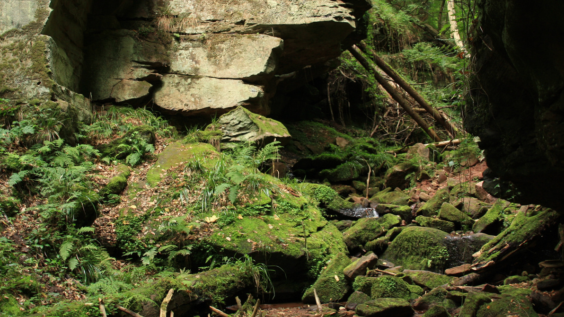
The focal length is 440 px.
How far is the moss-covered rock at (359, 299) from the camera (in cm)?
568.4
